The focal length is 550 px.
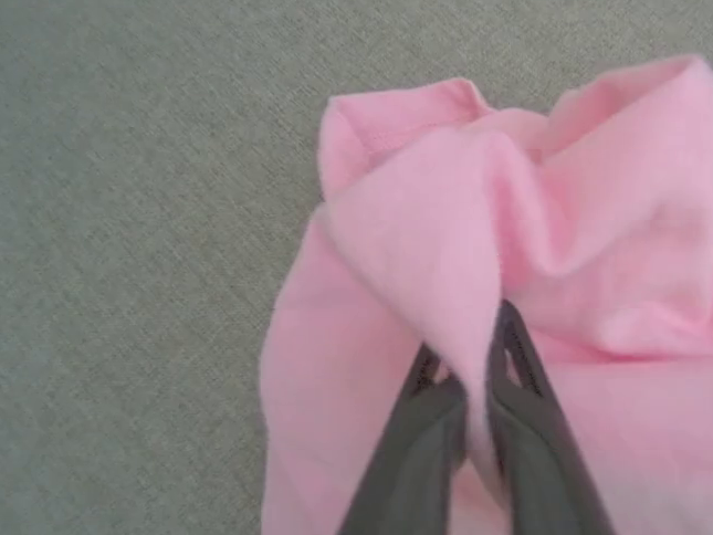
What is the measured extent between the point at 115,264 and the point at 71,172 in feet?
0.12

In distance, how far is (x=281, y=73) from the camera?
194 millimetres

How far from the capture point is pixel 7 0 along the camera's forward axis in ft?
0.72

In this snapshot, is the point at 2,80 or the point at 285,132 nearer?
the point at 285,132

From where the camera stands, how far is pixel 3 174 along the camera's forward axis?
20.0cm

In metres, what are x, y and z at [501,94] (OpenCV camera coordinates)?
(0.050, -0.060, 0.182)

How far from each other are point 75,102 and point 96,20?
3.3cm

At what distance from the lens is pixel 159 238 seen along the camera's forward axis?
7.27 inches

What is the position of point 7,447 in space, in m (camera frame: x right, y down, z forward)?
(-0.100, 0.052, 0.177)

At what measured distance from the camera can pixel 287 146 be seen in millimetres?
186

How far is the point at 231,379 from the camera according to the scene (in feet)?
0.56

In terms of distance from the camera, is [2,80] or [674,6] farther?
[2,80]

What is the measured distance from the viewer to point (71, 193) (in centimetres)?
19.4

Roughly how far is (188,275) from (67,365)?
0.04m

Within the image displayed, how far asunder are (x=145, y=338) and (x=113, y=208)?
4.5 cm

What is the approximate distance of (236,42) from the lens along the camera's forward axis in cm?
20.0

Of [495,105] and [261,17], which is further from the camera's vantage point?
[261,17]

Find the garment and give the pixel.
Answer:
(687, 308)
